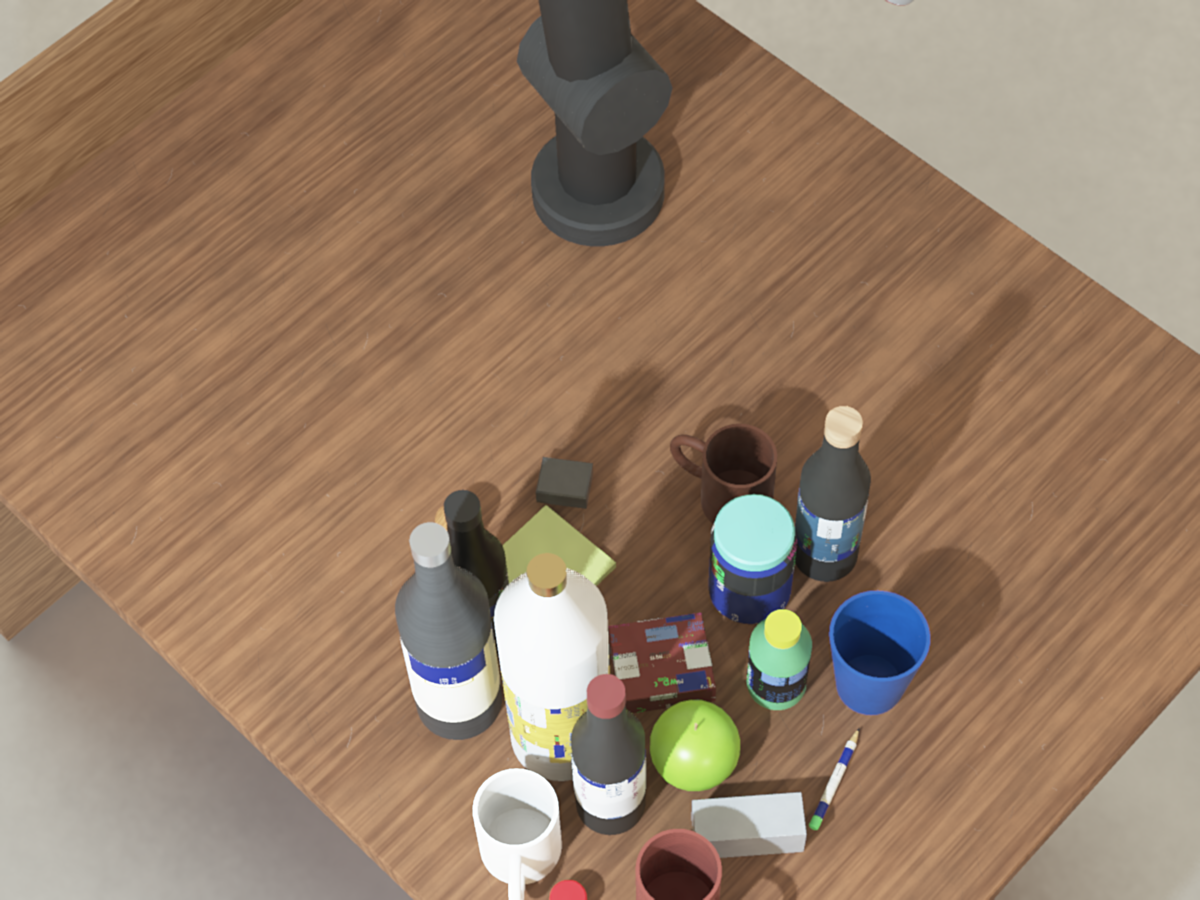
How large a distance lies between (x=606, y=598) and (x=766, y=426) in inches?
9.22

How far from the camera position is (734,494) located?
1.961 metres

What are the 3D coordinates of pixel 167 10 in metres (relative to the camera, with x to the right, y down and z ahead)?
(-0.431, -0.438, 2.198)

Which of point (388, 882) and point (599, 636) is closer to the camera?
point (599, 636)

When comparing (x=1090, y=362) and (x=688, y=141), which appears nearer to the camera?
(x=1090, y=362)

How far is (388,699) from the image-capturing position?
1.945 m

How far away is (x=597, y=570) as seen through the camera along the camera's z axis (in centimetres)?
199.5

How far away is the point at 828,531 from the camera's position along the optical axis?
1912 millimetres

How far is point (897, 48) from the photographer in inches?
124.14

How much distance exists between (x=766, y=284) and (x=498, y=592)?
0.476 metres

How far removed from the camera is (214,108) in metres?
2.285

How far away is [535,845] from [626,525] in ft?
1.167

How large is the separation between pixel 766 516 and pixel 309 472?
44.8cm

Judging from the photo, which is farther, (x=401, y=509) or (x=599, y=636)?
(x=401, y=509)

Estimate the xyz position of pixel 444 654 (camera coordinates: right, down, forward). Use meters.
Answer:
(-0.125, 0.164, 1.773)

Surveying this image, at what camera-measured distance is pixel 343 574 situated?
2.008m

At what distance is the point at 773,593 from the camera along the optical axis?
1924mm
